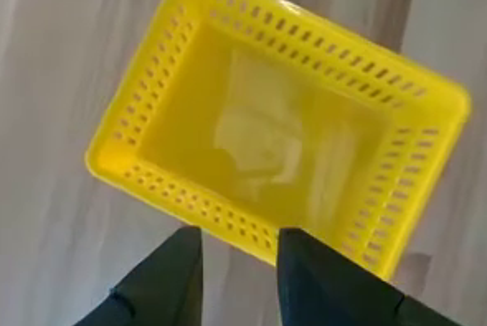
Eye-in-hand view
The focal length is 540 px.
Would you say the yellow basket is wider than 0.3 meters? Yes or no? no
For this image, determine the depth of the yellow basket. In metres, please. Digits only. 0.307
